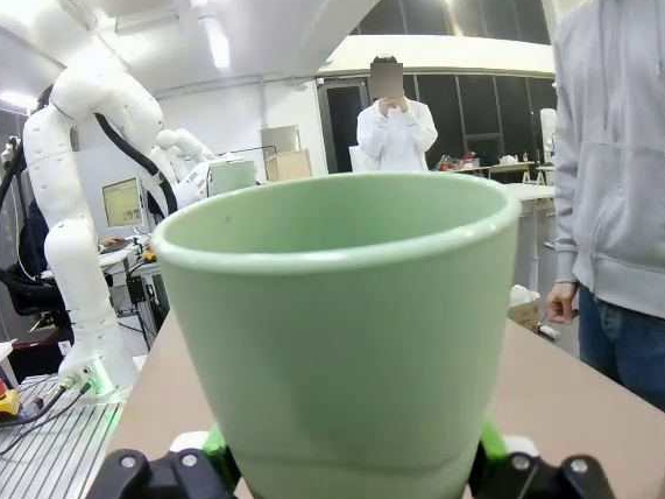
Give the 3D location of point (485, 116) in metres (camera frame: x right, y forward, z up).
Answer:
(2.414, 6.108, 2.129)

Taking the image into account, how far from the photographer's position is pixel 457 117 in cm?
603.7

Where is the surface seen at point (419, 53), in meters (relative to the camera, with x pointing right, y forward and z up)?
(1.271, 5.553, 2.868)

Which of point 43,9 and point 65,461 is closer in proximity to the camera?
point 65,461

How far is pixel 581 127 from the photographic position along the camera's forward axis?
66.1 centimetres

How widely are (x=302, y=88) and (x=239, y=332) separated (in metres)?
6.068

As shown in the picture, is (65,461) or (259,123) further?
(259,123)

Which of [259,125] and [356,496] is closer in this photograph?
[356,496]

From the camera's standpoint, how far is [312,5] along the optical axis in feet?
11.326

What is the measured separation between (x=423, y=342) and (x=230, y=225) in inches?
2.58

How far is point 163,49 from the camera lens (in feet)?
12.598

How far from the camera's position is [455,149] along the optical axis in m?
6.159

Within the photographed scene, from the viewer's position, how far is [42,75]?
3351 mm

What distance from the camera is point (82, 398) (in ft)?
2.541

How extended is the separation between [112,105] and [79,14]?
2.762m

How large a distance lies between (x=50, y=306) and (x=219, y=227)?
10.326 ft

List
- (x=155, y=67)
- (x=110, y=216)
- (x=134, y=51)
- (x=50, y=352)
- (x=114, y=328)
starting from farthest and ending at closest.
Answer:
(x=155, y=67) → (x=134, y=51) → (x=110, y=216) → (x=50, y=352) → (x=114, y=328)

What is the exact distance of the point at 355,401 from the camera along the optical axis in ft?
0.206

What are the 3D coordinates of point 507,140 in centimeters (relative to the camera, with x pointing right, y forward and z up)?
(285.0, 627.8, 179.8)

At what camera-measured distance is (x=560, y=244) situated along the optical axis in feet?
2.669

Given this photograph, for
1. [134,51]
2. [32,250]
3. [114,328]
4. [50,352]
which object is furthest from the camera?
[134,51]

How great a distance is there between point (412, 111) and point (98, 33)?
288.0 centimetres
